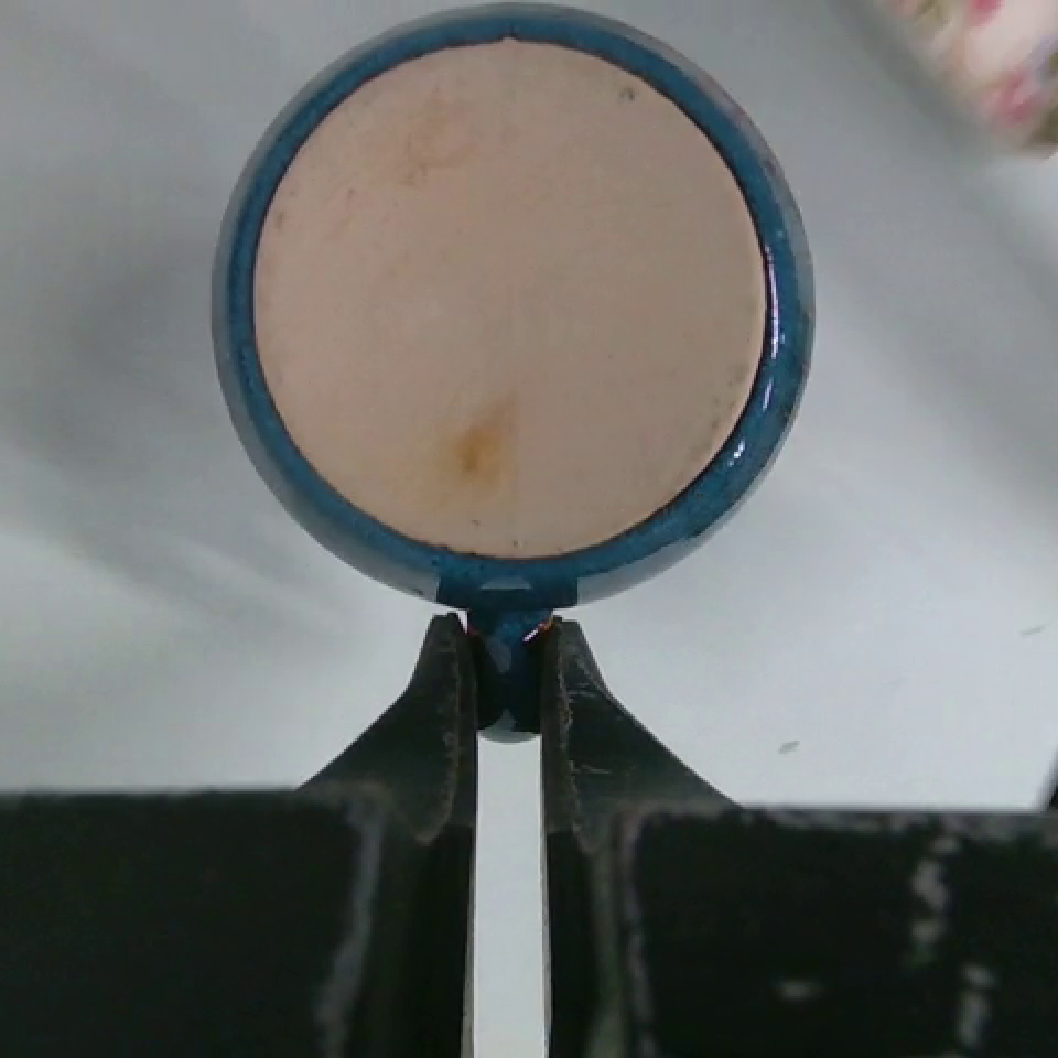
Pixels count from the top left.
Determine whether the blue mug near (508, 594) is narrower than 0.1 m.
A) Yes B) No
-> A) Yes
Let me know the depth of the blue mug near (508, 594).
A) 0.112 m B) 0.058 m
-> A) 0.112 m
